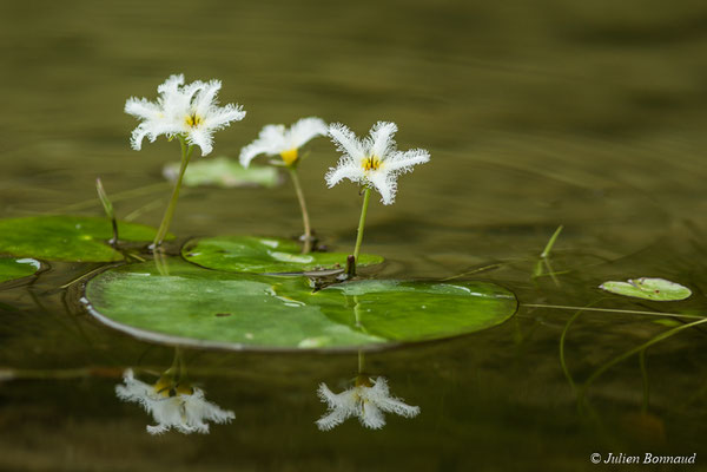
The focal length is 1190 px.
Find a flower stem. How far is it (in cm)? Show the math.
Location: (174, 195)
Endpoints: (158, 246), (189, 145)
Span in pixels = sqrt((189 - 158)^2 + (246 - 145)^2) = 106 px
Physical span: about 2.4 cm
Depth = focal length * physical span / span in pixels = 1190 * 2.4 / 106 = 26.9 cm
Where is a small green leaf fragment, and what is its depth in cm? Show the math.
Location: (648, 289)
Endpoints: (599, 286), (691, 292)
Span in pixels = sqrt((691 - 599)^2 + (292 - 286)^2) = 92 px
Physical span: about 2.0 cm
Depth = focal length * physical span / span in pixels = 1190 * 2.0 / 92 = 25.9 cm
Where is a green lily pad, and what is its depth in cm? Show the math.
Location: (285, 308)
Endpoints: (87, 301), (511, 315)
Span in pixels = sqrt((511 - 87)^2 + (315 - 301)^2) = 424 px
Physical span: about 8.4 cm
Depth = focal length * physical span / span in pixels = 1190 * 8.4 / 424 = 23.6 cm
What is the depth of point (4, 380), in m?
0.21
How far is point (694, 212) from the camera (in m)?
0.32
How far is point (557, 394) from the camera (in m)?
0.22
